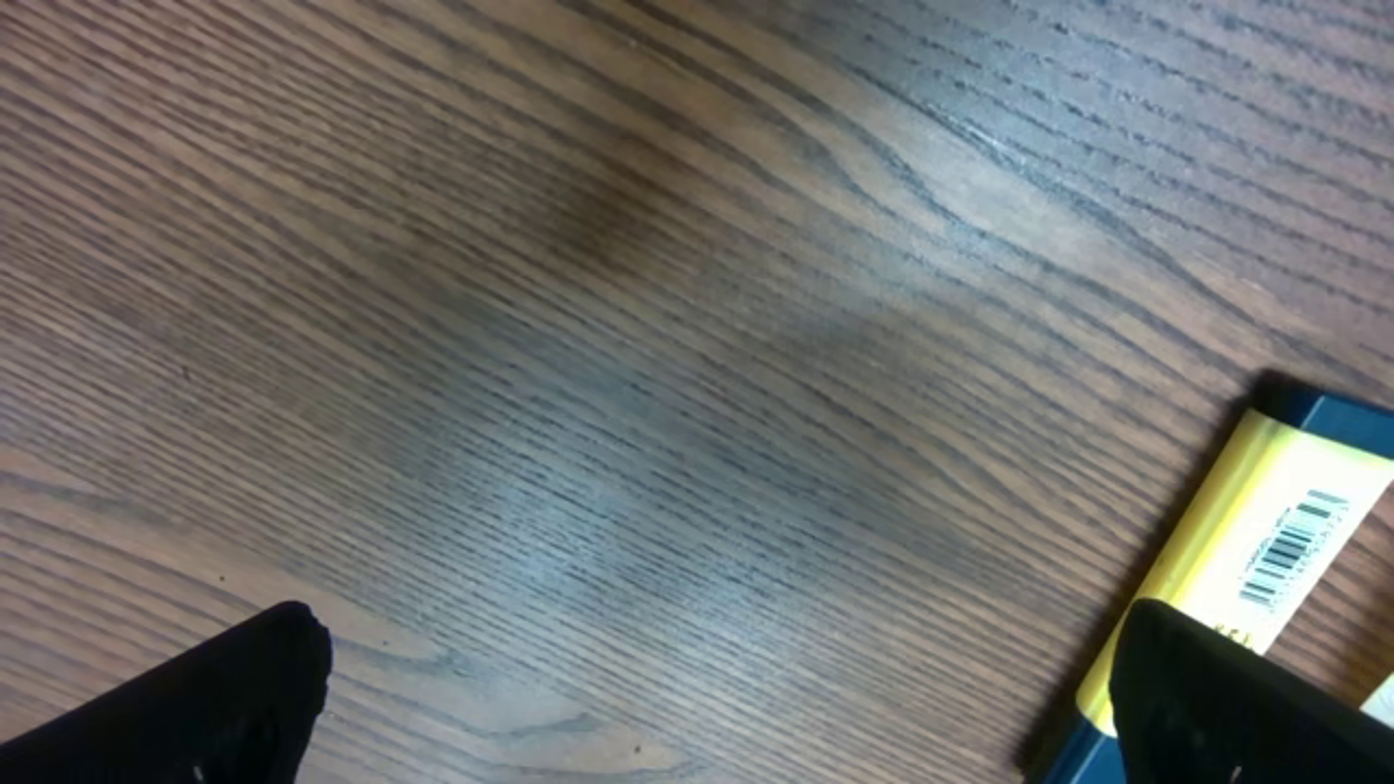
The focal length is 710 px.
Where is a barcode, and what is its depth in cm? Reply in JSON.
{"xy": [1303, 523], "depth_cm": 13.3}
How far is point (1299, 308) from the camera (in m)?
0.133
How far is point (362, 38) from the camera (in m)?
0.132
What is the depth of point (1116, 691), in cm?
8.9
